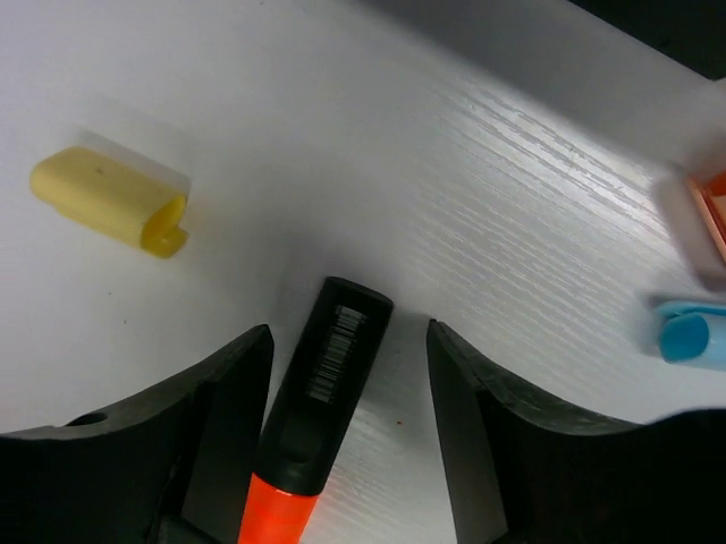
**Gripper aimed at the yellow highlighter at pixel (96, 192), within 4 centimeters? Reply YES or NO.**
NO

**Is the blue highlighter at pixel (692, 340) left or right of the robot hand? Reply in plain English.**
Relative to my fingers, the blue highlighter at pixel (692, 340) is on my right.

**Looking at the image, how far left or right of the fingertips is the marker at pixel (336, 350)? Reply in plain English.**
The lateral move that lines the hand up with the marker is 0.4 centimeters to the left.

**How far forward of the tool tip is the yellow highlighter at pixel (96, 192), along the tool axis? Reply in plain English.**
Along where the gripper points, the separation between its tips and the yellow highlighter at pixel (96, 192) is 2.2 centimeters.

